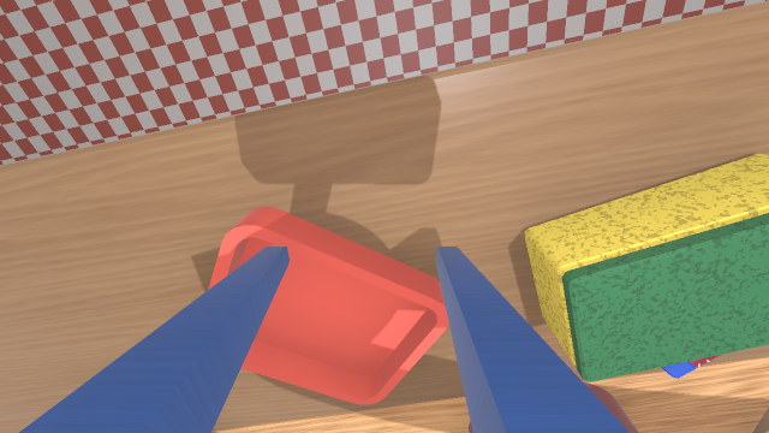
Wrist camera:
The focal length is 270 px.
Which way is the point at column 538, row 131, left or right of the gripper jaws? Use a full sentence.
Compared with the jaws, the point at column 538, row 131 is off to the right.
Which way is the tray seen at column 335, row 309, left or right of the gripper jaws? Use a full sentence.
Compared with the jaws, the tray seen at column 335, row 309 is off to the left.
Which way is the sponge seen at column 660, row 272, left or right of the gripper jaws? Use a full sentence.
Compared with the jaws, the sponge seen at column 660, row 272 is off to the right.
Which way is the point at column 495, row 209, left or right of the gripper jaws? Use a full sentence.
Compared with the jaws, the point at column 495, row 209 is off to the right.
Which way is the point at column 333, row 206, left or right of the gripper jaws? Use a full sentence.
Compared with the jaws, the point at column 333, row 206 is off to the left.
Report the distance the point at column 538, row 131 lies ahead of the fingertips along the gripper's heading. I need it in inches. Use a full sentence.
The approach depth from the fingertips to the point at column 538, row 131 is about 0.9 inches.
How deep is the tray seen at column 335, row 309 relative to the fingertips, in the gripper's pointing direction? I need it in inches. Use a full sentence.
The tray seen at column 335, row 309 lies ahead of the gripper tips, along the gripper axis, by 0.8 inches.
how much further does the gripper need to advance to be level with the point at column 495, row 209
I need it in inches. Use a full sentence.
In the gripper's forward direction, the gap from the tips to the point at column 495, row 209 measures 0.9 inches.
